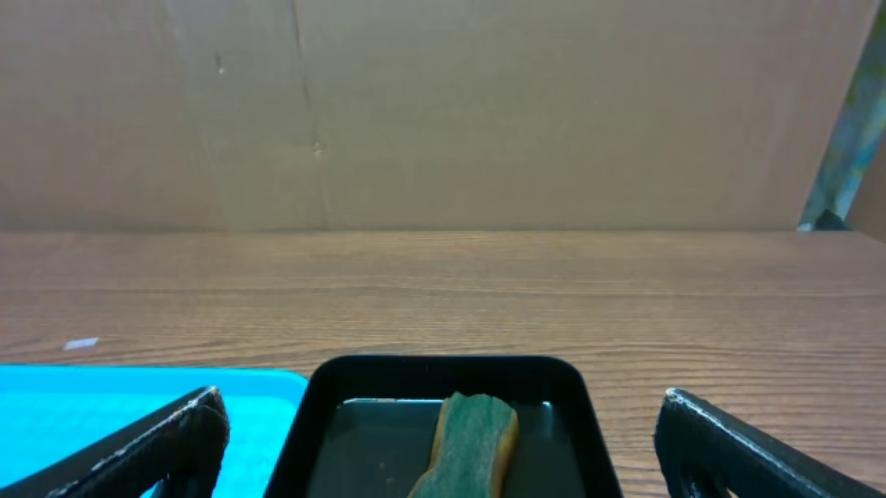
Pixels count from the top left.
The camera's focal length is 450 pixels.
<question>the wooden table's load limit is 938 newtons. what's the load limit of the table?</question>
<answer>938 newtons</answer>
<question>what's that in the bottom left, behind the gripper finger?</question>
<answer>it's a bright blue tray or shallow container.</answer>
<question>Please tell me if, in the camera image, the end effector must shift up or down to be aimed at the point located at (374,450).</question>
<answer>Down</answer>
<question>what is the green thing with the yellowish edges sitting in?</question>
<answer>it's sitting in the black tray.</answer>
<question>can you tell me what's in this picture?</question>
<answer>a wooden table with a black tray holding a green item with yellowish-brown edges, a bright blue tray on the left, two dark gripper fingers in front and a plain cardboard-like panel behind.</answer>
